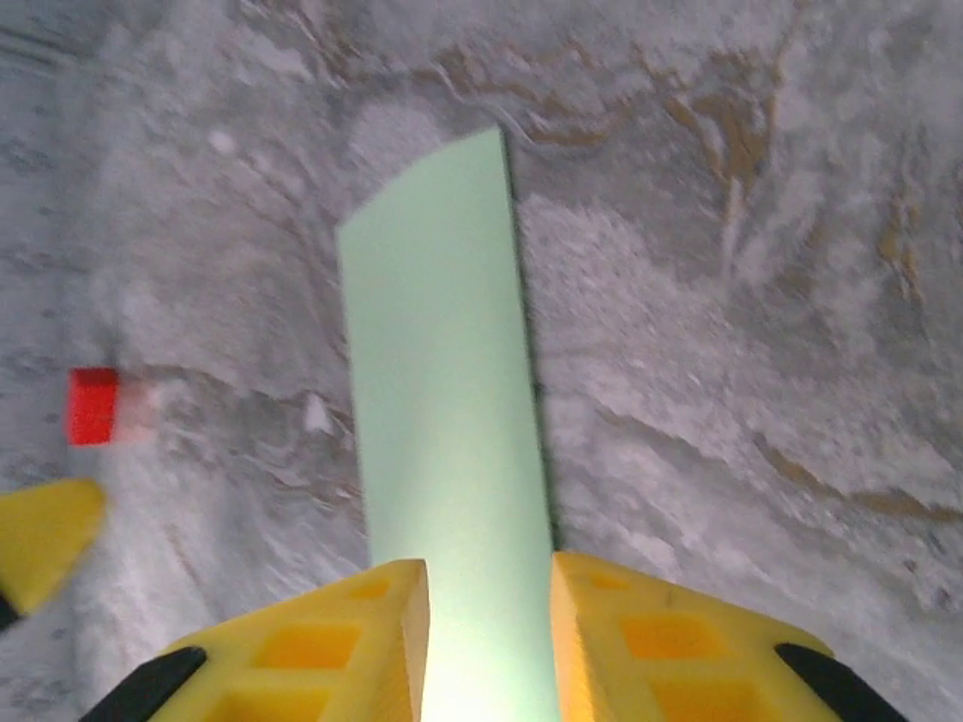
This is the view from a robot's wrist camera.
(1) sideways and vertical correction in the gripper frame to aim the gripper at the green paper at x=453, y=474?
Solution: 0.011 m left, 0.047 m down
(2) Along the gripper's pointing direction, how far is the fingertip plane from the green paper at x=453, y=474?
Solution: About 0.094 m
